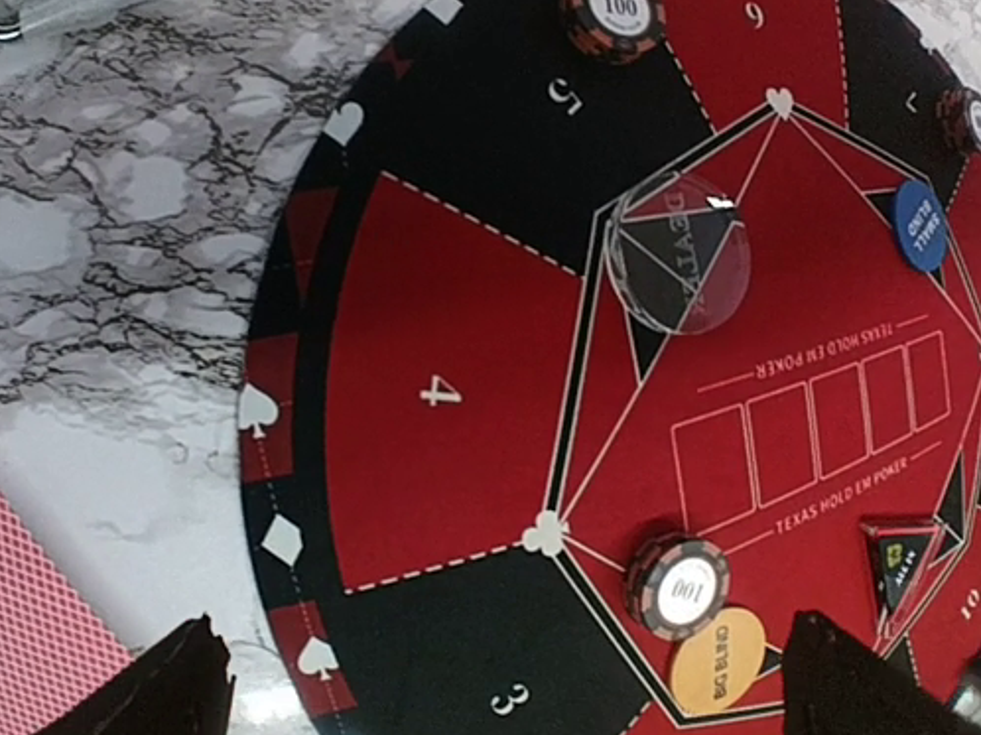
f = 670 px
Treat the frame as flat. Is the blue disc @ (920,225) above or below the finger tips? The blue disc @ (920,225) appears above the finger tips in the frame.
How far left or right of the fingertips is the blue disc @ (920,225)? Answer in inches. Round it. 9 in to the right, approximately.
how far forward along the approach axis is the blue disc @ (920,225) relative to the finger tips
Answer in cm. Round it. 22 cm or so.
